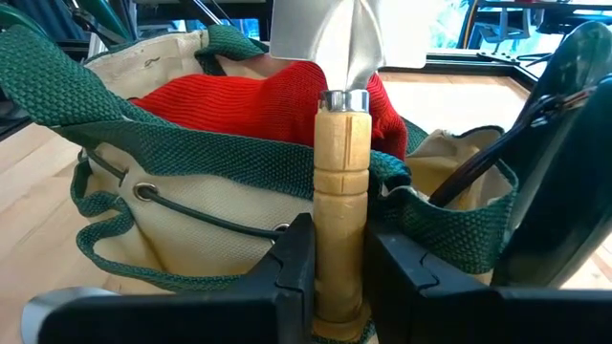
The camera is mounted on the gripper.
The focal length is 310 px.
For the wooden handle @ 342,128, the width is 0.015 meters.
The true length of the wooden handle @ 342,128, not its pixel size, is 0.063 meters.
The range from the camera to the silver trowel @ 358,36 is 0.084 meters.
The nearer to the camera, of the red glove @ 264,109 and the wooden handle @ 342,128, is the wooden handle.
